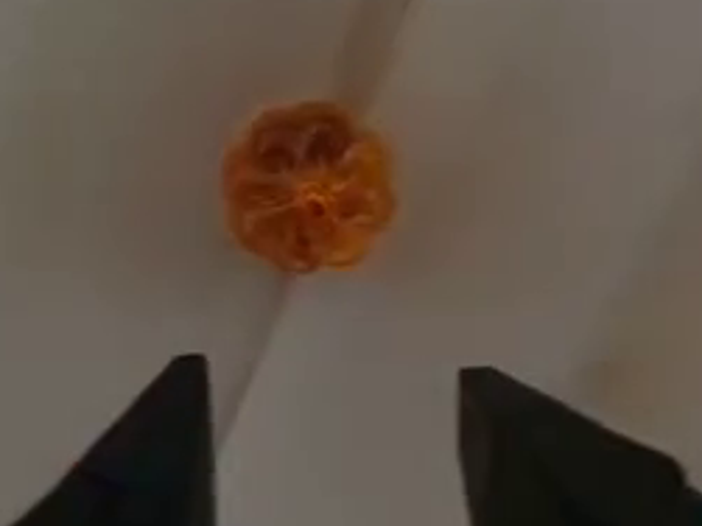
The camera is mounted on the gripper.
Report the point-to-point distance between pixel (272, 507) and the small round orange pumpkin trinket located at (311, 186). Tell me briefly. Roughly 5.8cm in a straight line.
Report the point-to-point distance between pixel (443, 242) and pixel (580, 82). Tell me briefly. Roughly 3.1cm in a straight line.
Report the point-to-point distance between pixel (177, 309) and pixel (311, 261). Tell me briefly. Roughly 2.3cm in a straight line.
